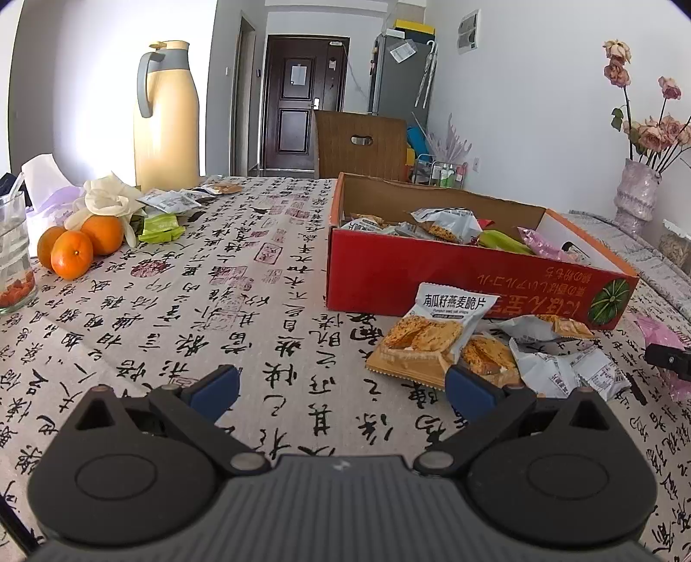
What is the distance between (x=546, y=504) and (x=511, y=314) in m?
0.243

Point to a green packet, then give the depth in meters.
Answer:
(162, 227), 0.340 meters

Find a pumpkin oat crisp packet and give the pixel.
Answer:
(432, 333)

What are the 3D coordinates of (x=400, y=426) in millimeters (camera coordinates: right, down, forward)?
(32, 77, 167)

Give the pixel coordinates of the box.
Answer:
(454, 281)

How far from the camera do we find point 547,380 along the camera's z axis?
16.9 cm

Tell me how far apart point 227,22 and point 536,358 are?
3.362m

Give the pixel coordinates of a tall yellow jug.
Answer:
[166, 117]

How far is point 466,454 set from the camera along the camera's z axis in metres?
0.060

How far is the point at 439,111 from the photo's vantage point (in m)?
2.438

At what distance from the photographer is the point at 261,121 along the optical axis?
4.139 m

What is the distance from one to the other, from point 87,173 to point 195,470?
3.495 meters

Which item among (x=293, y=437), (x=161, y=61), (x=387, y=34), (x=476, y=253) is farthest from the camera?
(x=387, y=34)

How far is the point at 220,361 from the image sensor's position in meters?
0.197

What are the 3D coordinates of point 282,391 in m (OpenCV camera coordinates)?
(-0.035, 0.061, 0.182)

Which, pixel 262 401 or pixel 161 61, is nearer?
pixel 262 401

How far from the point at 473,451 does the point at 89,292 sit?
32.6cm

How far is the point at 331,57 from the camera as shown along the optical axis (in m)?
3.752

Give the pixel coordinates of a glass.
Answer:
(13, 255)

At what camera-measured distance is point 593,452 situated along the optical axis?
0.048 metres

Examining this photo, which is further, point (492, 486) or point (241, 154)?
point (241, 154)

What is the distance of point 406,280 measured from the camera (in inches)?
9.45
